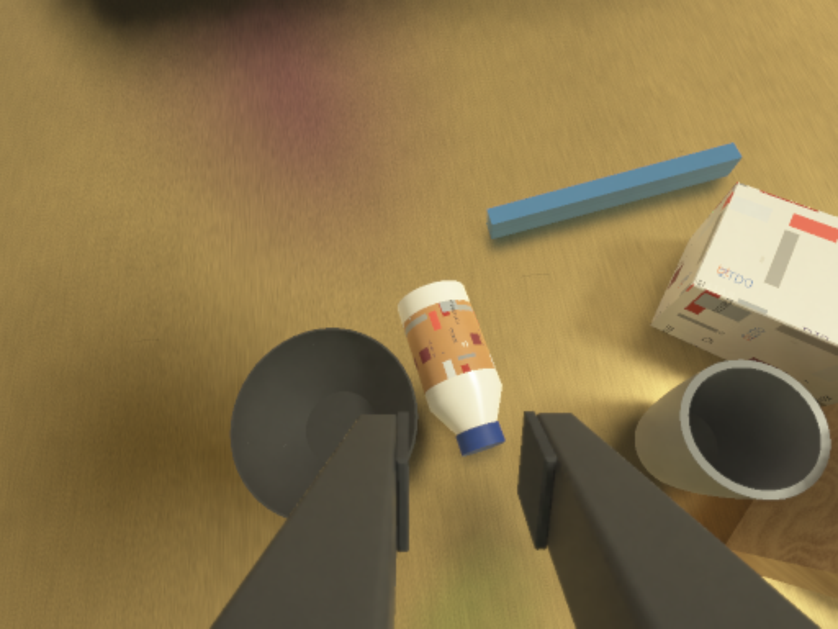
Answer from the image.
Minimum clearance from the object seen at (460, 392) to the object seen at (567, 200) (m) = 0.06
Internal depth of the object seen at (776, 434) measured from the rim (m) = 0.09
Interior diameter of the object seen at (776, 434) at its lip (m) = 0.06
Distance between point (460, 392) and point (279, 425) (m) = 0.13
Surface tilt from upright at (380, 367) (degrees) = 35
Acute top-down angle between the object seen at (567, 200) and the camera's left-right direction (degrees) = 13
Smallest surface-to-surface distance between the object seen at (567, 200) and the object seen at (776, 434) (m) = 0.15
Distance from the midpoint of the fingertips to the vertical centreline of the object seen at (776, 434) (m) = 0.14
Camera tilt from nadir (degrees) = 21
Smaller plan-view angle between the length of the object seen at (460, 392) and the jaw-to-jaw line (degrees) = 73
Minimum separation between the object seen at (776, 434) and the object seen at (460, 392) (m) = 0.08
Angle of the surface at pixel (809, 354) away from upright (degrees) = 0
